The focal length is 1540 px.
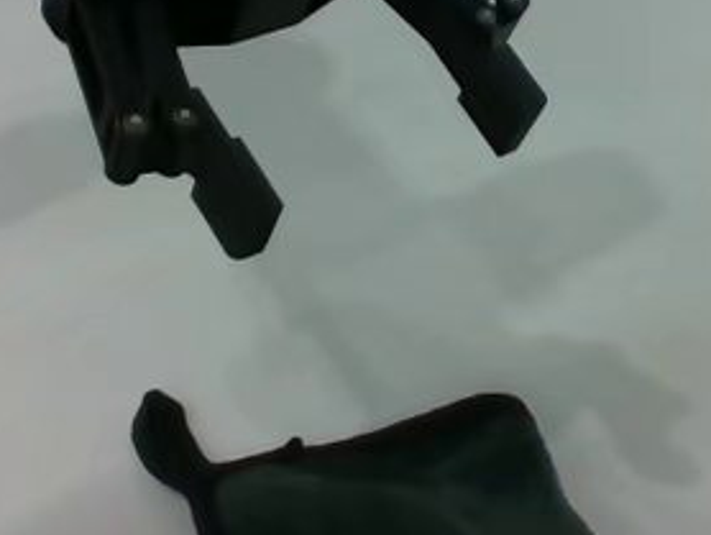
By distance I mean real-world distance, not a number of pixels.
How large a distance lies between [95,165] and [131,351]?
0.113m

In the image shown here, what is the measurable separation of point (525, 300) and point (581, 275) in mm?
21

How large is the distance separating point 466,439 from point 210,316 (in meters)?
0.121

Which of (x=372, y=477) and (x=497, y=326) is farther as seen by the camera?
(x=497, y=326)

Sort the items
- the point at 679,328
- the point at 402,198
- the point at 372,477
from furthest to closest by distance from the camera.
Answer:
1. the point at 402,198
2. the point at 679,328
3. the point at 372,477

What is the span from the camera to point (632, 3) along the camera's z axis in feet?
2.055

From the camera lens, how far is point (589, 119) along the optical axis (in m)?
0.562

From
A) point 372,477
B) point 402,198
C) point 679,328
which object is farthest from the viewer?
point 402,198

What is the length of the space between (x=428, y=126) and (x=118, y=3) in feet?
0.836

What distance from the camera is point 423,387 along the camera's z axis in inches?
18.03

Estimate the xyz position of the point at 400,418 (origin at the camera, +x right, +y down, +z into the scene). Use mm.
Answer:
(13, 44, 449)

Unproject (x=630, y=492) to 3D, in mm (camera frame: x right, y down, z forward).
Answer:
(74, 60, 415)

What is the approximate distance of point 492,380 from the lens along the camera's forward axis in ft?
1.499

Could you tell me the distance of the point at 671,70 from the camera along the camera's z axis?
0.583m

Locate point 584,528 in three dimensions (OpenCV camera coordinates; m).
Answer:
(0.057, 0.064, 0.384)

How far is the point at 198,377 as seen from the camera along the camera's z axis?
474mm

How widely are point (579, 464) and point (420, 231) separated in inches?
4.80

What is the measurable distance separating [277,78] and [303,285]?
0.135m

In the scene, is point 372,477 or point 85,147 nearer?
point 372,477

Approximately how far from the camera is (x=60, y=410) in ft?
1.540

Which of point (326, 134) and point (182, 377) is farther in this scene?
point (326, 134)

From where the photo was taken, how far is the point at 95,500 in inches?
17.20

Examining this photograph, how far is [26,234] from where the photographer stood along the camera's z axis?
54.4cm
